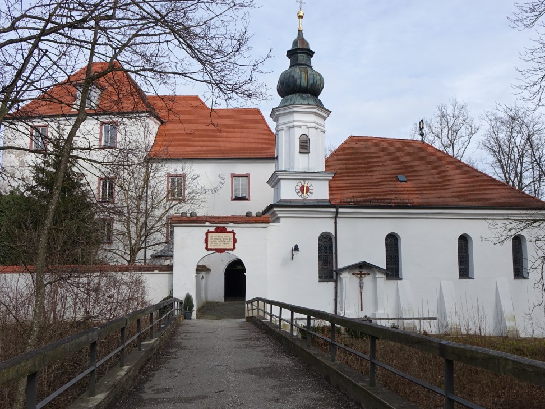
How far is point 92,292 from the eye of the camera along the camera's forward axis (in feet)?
40.8

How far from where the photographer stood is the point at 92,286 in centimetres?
1318

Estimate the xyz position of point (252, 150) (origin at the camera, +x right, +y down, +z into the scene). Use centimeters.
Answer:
(-127, -344, 3349)

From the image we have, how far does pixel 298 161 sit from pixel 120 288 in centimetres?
1345

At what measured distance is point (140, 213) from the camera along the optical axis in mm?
29417

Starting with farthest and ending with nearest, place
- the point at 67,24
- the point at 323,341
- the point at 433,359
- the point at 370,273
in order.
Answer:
the point at 370,273 → the point at 323,341 → the point at 433,359 → the point at 67,24

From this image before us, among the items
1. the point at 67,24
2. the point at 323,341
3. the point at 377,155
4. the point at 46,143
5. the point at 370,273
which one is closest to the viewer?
the point at 67,24

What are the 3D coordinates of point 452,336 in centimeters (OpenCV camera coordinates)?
(470, 346, 1347)

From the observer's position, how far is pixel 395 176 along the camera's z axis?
27.8 m

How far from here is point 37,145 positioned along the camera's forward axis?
9126mm

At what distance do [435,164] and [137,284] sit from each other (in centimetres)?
1962

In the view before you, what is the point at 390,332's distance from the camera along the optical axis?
212 inches

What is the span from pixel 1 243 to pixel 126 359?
2.50m

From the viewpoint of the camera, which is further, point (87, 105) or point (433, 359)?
point (433, 359)

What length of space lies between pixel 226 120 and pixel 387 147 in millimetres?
11776

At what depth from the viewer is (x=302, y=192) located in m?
25.3

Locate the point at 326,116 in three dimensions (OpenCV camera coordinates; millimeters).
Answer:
(2743, -4425, 26510)

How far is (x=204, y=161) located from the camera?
3306 centimetres

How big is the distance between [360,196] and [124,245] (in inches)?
489

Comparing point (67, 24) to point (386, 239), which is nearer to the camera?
point (67, 24)

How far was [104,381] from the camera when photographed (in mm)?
6203

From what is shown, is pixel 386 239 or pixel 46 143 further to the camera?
pixel 386 239

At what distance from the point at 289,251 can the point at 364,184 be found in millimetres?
5777
